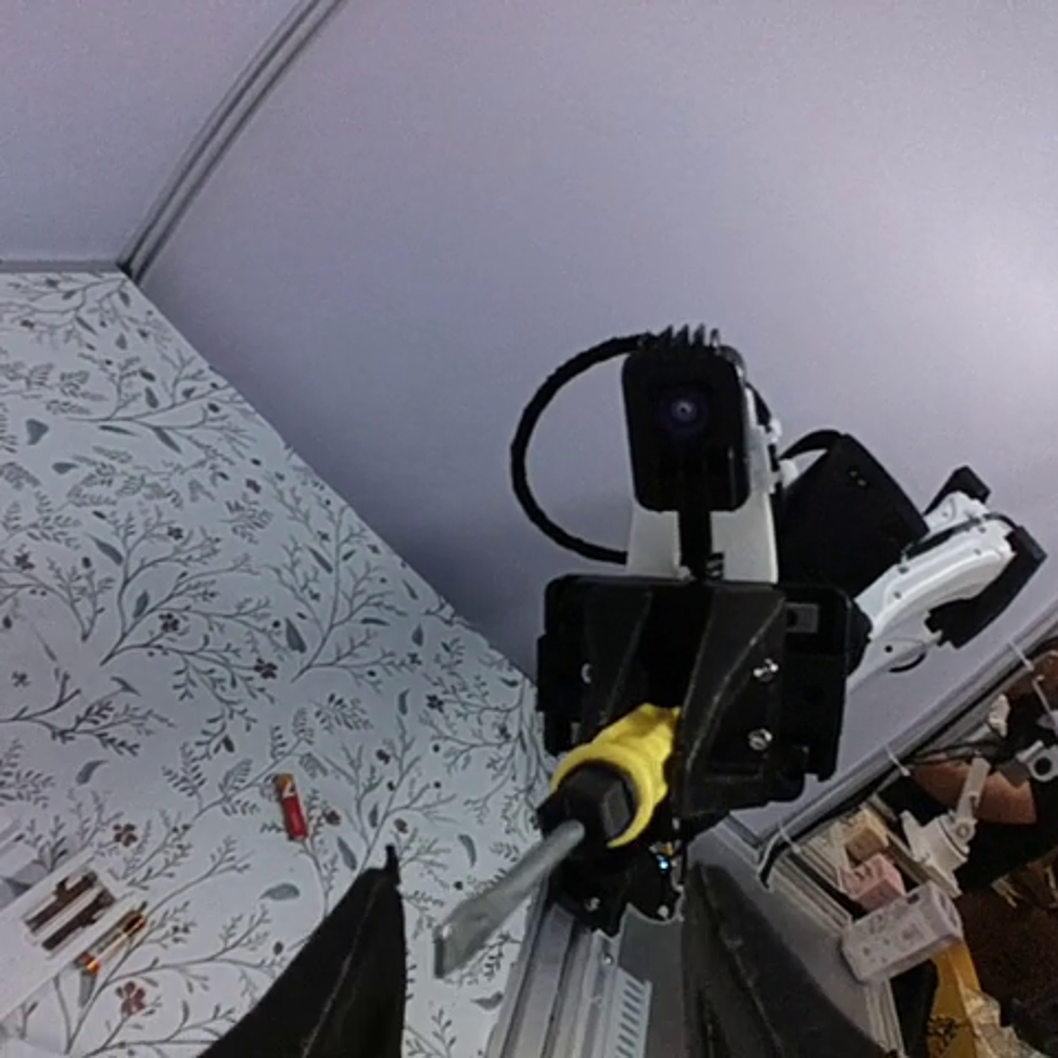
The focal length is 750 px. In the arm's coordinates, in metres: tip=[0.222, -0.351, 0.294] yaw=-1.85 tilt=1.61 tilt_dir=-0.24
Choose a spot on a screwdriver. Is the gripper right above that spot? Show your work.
Screwdriver: at (609, 781)
Spot straight below the gripper: below the picture
Gap right in the picture ≈ 0.009 m
Gap up in the picture ≈ 0.026 m
Picture right, in the arm's axes = (cos(yaw), sin(yaw)) = (cos(-1.85), sin(-1.85)) = (-0.276, -0.961)
Picture up, in the arm's axes = (-sin(yaw), cos(yaw)) = (0.961, -0.276)
Move = gap right × picture right + gap up × picture up = 0.009 × (-0.276, -0.961) + 0.026 × (0.961, -0.276) = (0.023, -0.016) m
Target = tip + move = (0.222, -0.351) + (0.023, -0.016) = (0.245, -0.367) m
Length of the move = √(0.023² + (-0.016)²) = 0.028 m
Lined up (within 0.02 m)? 0.028 ≥ 0.02, so no
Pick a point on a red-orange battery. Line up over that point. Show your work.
Red-orange battery: at (287, 792)
Spot straight below the gripper: below the picture
Gap right in the picture ≈ 0.038 m
Gap up in the picture ≈ 0.254 m
Picture right, in the arm's axes = (cos(yaw), sin(yaw)) = (cos(-1.85), sin(-1.85)) = (-0.276, -0.961)
Picture up, in the arm's axes = (-sin(yaw), cos(yaw)) = (0.961, -0.276)
Move = gap right × picture right + gap up × picture up = 0.038 × (-0.276, -0.961) + 0.254 × (0.961, -0.276) = (0.234, -0.107) m
Target = tip + move = (0.222, -0.351) + (0.234, -0.107) = (0.456, -0.458) m
Length of the move = √(0.234² + (-0.107)²) = 0.257 m
Lined up to begin with (within 0.02 m)? 0.257 ≥ 0.02, so no
